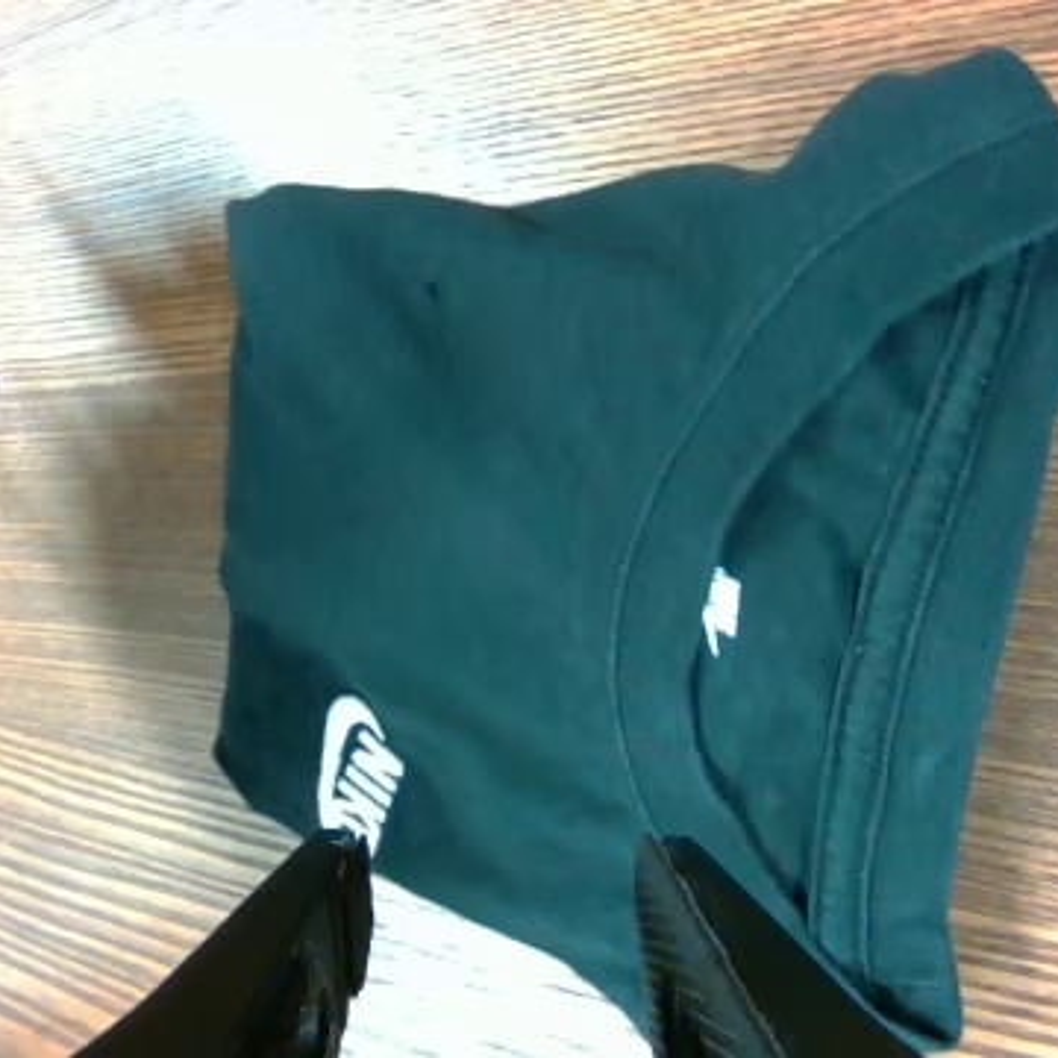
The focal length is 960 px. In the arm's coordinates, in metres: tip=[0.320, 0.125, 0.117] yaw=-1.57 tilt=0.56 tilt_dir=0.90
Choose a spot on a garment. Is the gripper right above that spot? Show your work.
Garment: at (677, 383)
Going straight down, the gripper lands at: (749, 653)
Error right in the image ≈ -0.016 m
Error up in the image ≈ 0.055 m
Image right, in the arm's axes = (cos(yaw), sin(yaw)) = (cos(-1.57), sin(-1.57)) = (0.001, -1.000)
Image up, in the arm's axes = (-sin(yaw), cos(yaw)) = (1.000, 0.001)
Move = error right × image right + error up × image up = -0.016 × (0.001, -1.000) + 0.055 × (1.000, 0.001) = (0.055, 0.016) m
New position = tip + move = (0.320, 0.125) + (0.055, 0.016) = (0.375, 0.141) m
Length of the move = √(0.055² + 0.016²) = 0.057 m
Lined up (within 0.02 m)? 0.057 ≥ 0.02, so no
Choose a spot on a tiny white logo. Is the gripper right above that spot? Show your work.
Tiny white logo: at (357, 783)
Going straight down, the gripper lands at: (749, 653)
Error right in the image ≈ -0.105 m
Error up in the image ≈ -0.049 m
Image right, in the arm's axes = (cos(yaw), sin(yaw)) = (cos(-1.57), sin(-1.57)) = (0.001, -1.000)
Image up, in the arm's axes = (-sin(yaw), cos(yaw)) = (1.000, 0.001)
Move = error right × image right + error up × image up = -0.105 × (0.001, -1.000) + (-0.049) × (1.000, 0.001) = (-0.049, 0.105) m
New position = tip + move = (0.320, 0.125) + (-0.049, 0.105) = (0.271, 0.230) m
Length of the move = √((-0.049)² + 0.105²) = 0.116 m
Lined up (within 0.02 m)? 0.116 ≥ 0.02, so no
